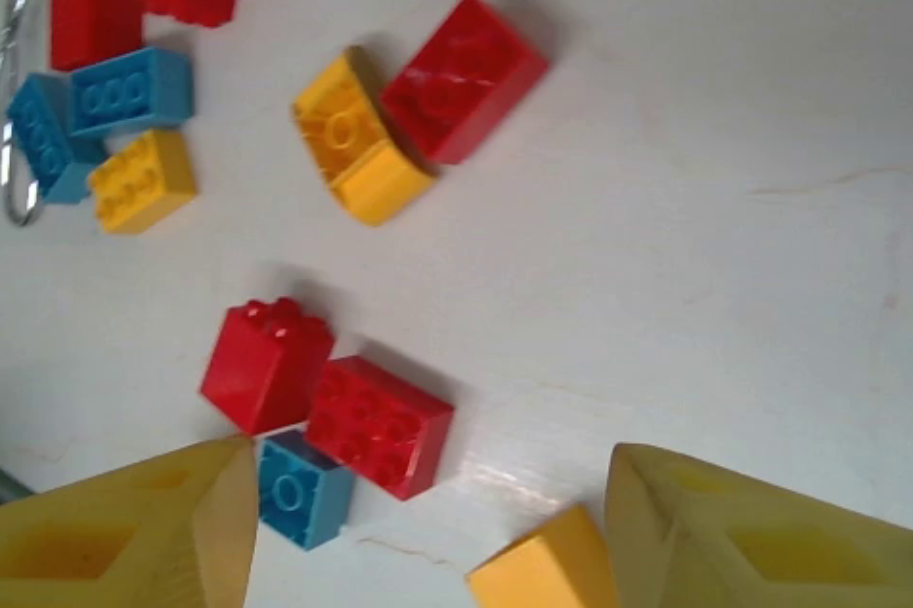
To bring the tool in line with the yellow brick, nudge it right.
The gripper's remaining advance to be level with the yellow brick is 2.8 inches.
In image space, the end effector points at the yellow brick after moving down.
